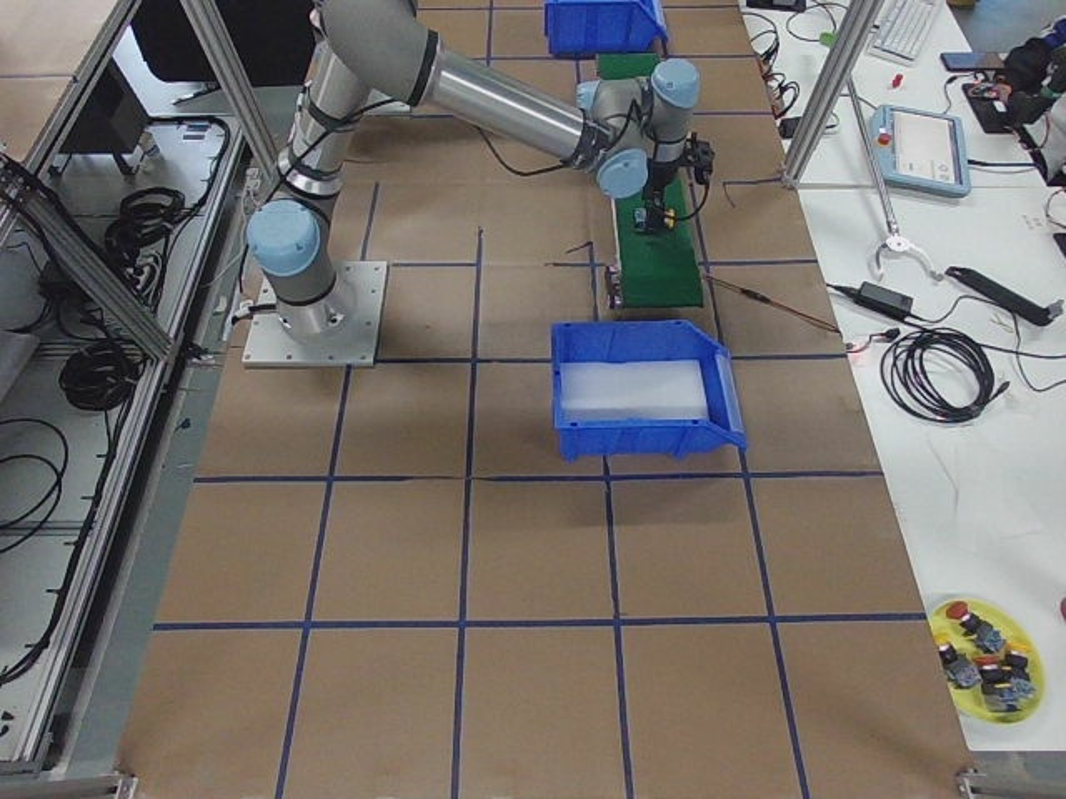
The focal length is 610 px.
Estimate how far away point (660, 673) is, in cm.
90.9
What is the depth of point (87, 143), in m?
2.266
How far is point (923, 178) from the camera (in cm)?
147.3
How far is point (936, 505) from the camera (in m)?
1.109
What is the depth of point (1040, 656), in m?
0.970
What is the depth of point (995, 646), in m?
0.966
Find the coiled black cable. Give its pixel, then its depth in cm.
(903, 368), 124.5 cm
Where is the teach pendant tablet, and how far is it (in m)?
(923, 150), 1.527 m
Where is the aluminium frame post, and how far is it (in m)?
(853, 34), 1.099 m
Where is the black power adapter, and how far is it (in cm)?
(876, 295), 132.7 cm
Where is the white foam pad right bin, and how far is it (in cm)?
(592, 390), 111.4 cm
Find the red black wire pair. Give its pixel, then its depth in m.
(758, 298), 1.245 m
